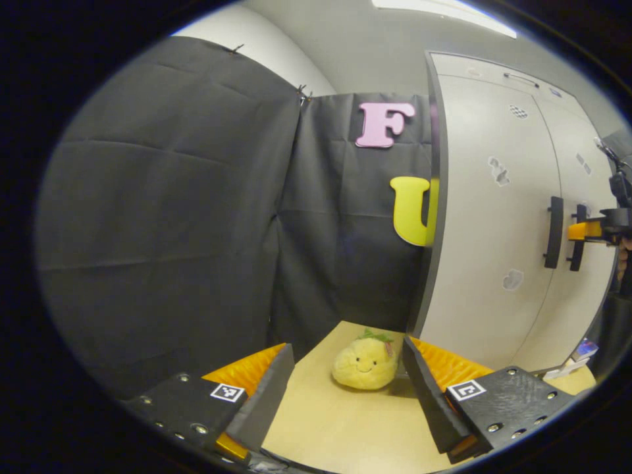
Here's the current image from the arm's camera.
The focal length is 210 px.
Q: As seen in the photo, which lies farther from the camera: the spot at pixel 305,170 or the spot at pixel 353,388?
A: the spot at pixel 305,170
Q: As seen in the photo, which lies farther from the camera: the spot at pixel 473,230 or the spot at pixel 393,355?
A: the spot at pixel 393,355
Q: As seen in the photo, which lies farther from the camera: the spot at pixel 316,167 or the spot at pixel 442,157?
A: the spot at pixel 316,167
